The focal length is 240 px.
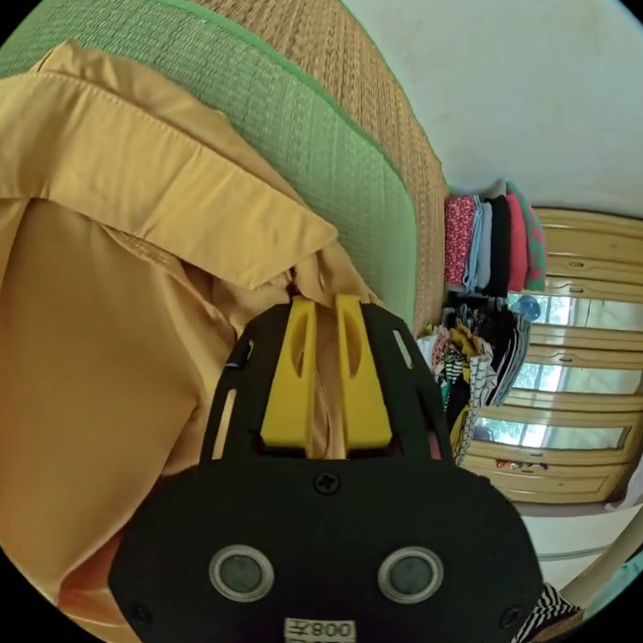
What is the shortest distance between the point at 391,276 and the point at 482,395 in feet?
1.55

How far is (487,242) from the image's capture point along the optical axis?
2.819 ft

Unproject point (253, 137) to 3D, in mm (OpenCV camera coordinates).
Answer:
(-62, -163, 166)

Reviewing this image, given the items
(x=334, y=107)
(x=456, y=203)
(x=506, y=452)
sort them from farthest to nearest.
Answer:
(x=506, y=452), (x=456, y=203), (x=334, y=107)

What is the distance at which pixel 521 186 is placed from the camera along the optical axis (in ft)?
2.62

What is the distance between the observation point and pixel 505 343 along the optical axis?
0.89 metres

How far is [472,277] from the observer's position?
0.90 meters

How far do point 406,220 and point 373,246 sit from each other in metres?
0.20

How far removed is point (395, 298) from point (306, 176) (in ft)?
1.08

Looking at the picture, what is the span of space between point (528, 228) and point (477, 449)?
5.255ft

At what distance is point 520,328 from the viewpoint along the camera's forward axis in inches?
34.16

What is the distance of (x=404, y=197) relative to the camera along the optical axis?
0.47 metres

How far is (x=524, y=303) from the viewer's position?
1.15m

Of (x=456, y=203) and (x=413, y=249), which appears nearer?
(x=413, y=249)

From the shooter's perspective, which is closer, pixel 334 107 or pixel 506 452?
pixel 334 107

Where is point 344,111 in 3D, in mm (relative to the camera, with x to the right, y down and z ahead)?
(31, -301, 255)

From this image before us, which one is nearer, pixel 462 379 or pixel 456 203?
pixel 462 379

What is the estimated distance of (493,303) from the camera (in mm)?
1180

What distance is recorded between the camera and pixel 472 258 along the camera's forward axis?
88.9 cm

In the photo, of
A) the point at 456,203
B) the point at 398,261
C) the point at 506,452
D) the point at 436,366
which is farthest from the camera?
the point at 506,452

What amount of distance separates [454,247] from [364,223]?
796 millimetres

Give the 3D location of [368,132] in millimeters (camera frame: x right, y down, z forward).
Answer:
(77, -316, 313)

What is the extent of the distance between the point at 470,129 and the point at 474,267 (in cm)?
58.0
